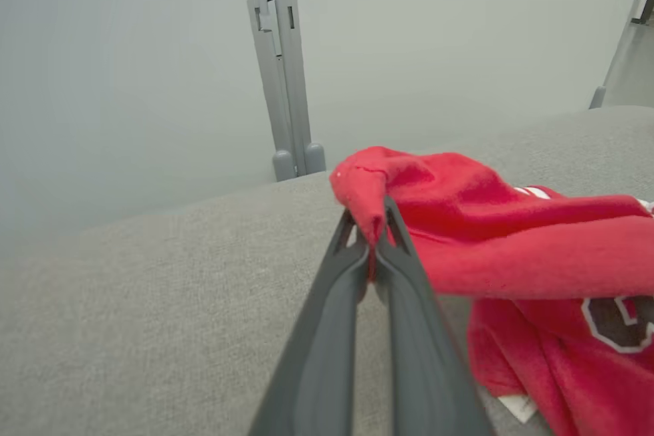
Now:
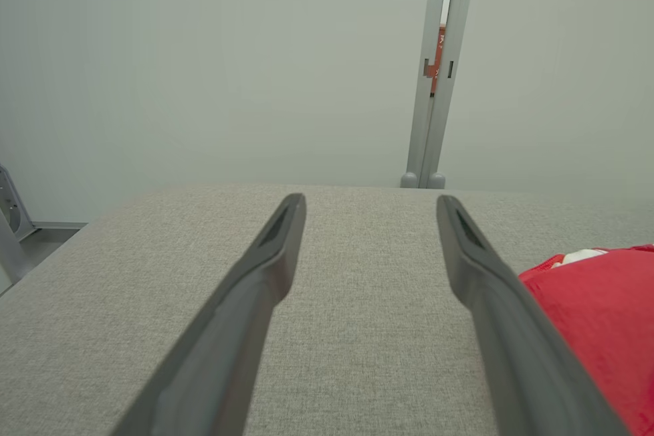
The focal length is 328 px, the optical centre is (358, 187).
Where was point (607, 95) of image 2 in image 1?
[463, 21]
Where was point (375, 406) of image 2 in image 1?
out of view
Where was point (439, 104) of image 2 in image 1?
[290, 64]
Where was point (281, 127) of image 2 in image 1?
[89, 135]
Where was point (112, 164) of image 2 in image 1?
out of view
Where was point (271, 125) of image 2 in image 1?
[72, 136]
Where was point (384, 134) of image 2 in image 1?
[234, 112]
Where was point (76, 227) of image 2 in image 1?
out of view
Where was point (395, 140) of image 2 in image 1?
[251, 116]
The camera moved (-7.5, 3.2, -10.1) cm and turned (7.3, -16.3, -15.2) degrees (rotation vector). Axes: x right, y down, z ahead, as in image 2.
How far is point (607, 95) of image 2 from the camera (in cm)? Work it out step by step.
In image 1: (463, 21)
Lens distortion: small
Corrected for the turn = (463, 21) rotated by (-7.3, 16.3, 15.2) degrees = (611, 97)
Shift in x = 611 - 607 = 4 px, too small to triangulate
Depth ≈ 71.7 cm
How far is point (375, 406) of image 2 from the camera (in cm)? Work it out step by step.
In image 1: out of view, so can't triangulate
Depth ≈ 19.0 cm
